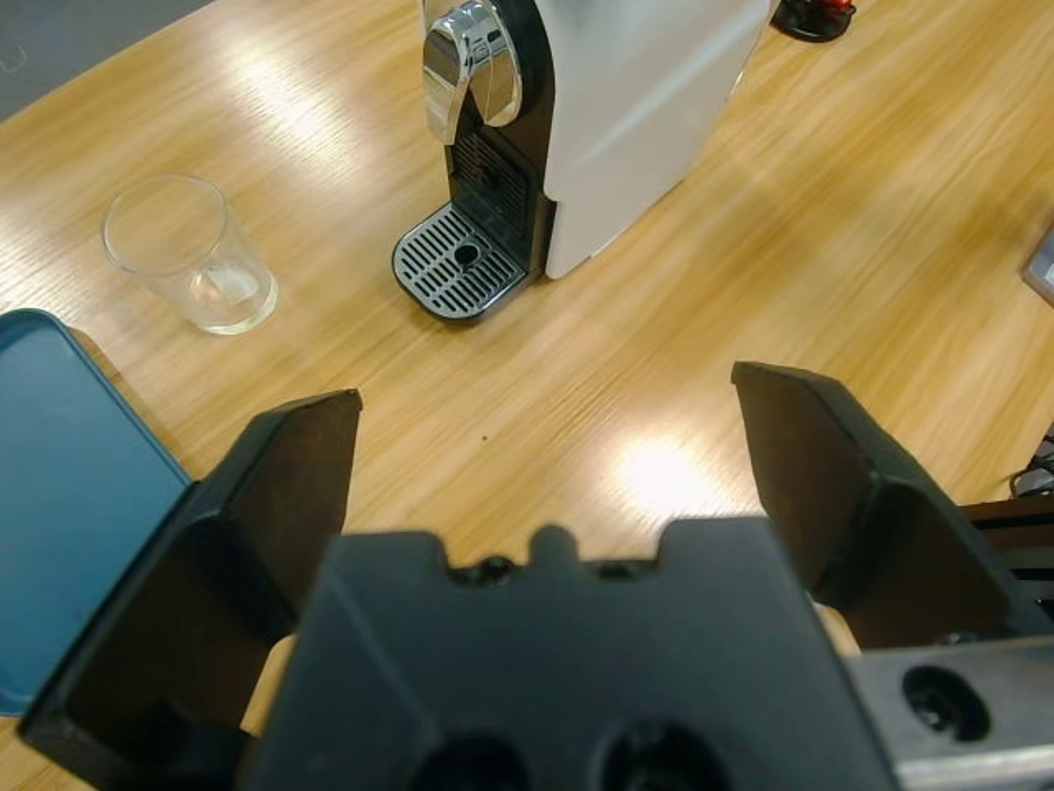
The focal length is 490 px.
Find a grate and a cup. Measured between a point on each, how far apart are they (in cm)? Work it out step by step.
Grate: pixel (448, 264), depth ≈ 36.2 cm
Cup: pixel (173, 234), depth ≈ 33.2 cm
Gap in the image plane ≈ 18.4 cm
Depth gap = 36.2 - 33.2 = 3.0 cm
Distance = √(gap in the image plane² + depth gap²) = √(18.4² + 3.0²) = 18.6 cm
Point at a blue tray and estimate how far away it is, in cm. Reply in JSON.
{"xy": [89, 482], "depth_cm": 32.0}
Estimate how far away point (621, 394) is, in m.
0.377
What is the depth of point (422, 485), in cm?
34.4
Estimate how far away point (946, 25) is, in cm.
53.8
